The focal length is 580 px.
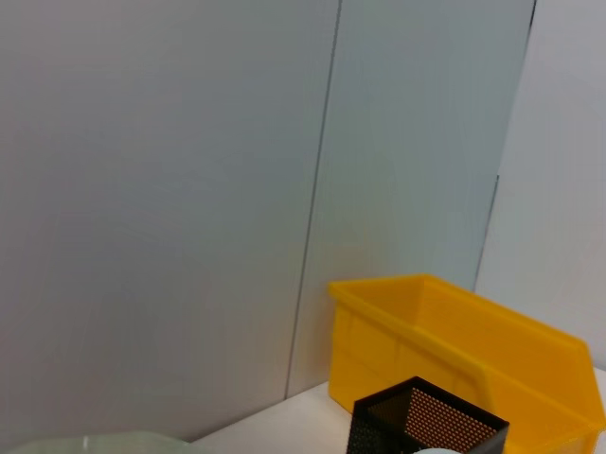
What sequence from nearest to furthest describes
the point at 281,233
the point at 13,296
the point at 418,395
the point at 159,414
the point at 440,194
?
1. the point at 13,296
2. the point at 418,395
3. the point at 159,414
4. the point at 281,233
5. the point at 440,194

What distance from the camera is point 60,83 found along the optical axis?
335 millimetres

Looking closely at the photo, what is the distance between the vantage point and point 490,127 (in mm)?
759

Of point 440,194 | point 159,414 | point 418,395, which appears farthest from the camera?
point 440,194

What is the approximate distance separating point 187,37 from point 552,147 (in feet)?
1.843

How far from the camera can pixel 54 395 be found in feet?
1.255

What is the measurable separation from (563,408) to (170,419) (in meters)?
0.333

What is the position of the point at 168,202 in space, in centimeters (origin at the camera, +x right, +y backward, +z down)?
(-9.1, -40.9, -1.9)

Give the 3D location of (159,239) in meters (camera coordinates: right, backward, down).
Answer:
(-0.098, -0.412, 0.007)

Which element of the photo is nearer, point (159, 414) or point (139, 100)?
point (139, 100)

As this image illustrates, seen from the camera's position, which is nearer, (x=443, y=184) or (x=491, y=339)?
(x=491, y=339)

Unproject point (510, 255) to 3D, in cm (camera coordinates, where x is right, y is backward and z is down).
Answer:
(30.3, -82.3, 3.7)

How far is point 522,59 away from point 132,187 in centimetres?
60.3

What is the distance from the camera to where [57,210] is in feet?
1.159

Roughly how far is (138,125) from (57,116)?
53 millimetres

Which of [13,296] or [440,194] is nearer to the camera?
[13,296]

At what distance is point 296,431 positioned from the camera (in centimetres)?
51.5

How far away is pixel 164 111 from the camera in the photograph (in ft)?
1.274

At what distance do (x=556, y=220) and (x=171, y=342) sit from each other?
56.3cm

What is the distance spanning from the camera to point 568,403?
0.502 meters

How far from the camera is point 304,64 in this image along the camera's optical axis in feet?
1.550

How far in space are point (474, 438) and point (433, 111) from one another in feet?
1.229

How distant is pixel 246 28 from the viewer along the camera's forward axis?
1.381 ft
